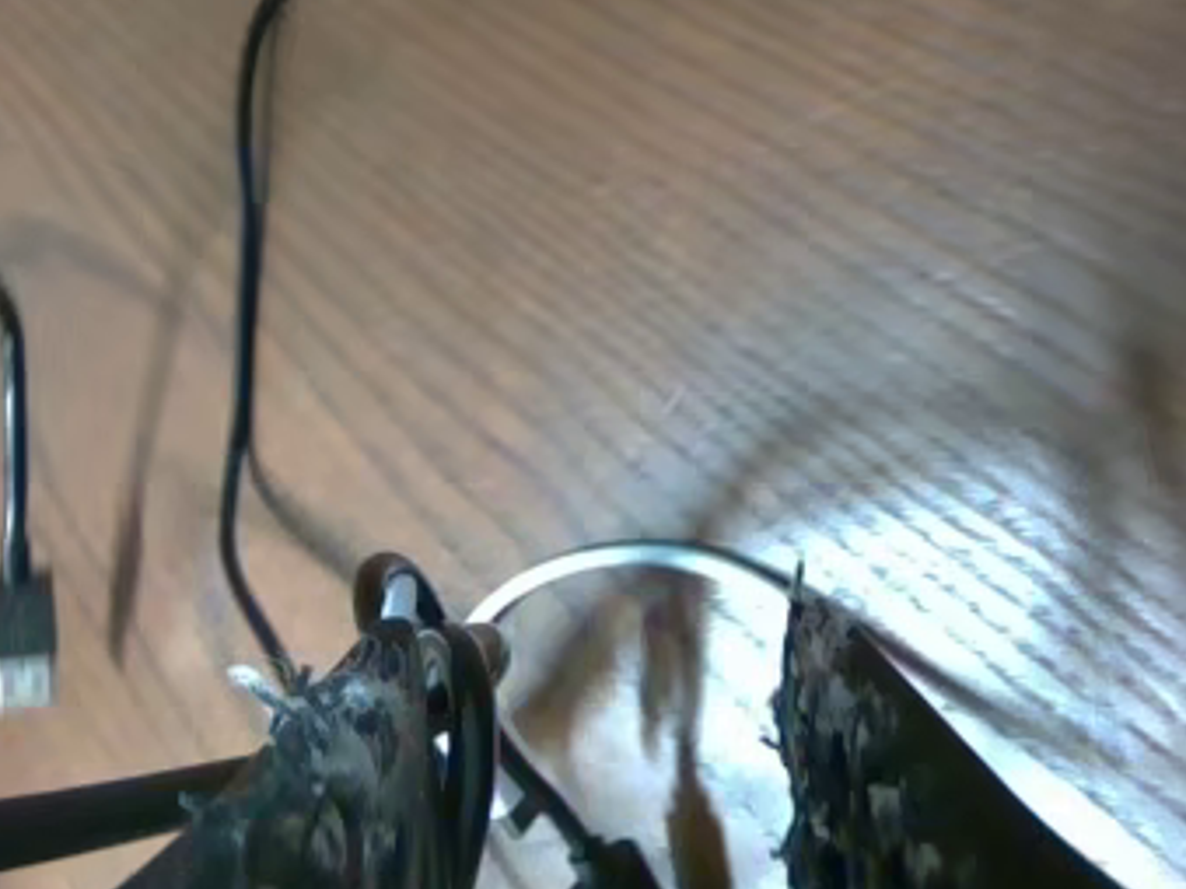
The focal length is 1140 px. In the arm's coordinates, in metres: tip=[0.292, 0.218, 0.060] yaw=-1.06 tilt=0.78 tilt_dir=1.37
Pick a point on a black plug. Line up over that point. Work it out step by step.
Black plug: pixel (19, 603)
Where the gripper would land: (892, 610)
Offset right in the picture ≈ -0.232 m
Offset up in the picture ≈ -0.028 m
Picture right, in the arm's axes = (cos(yaw), sin(yaw)) = (cos(-1.06), sin(-1.06)) = (0.489, -0.872)
Picture up, in the arm's axes = (-sin(yaw), cos(yaw)) = (0.872, 0.489)
Move = offset right × picture right + offset up × picture up = -0.232 × (0.489, -0.872) + (-0.028) × (0.872, 0.489) = (-0.138, 0.189) m
New position = tip + move = (0.292, 0.218) + (-0.138, 0.189) = (0.154, 0.407) m
Distance to move = √((-0.138)² + 0.189²) = 0.234 m
Already lined up (within 0.02 m)? 0.234 ≥ 0.02, so no
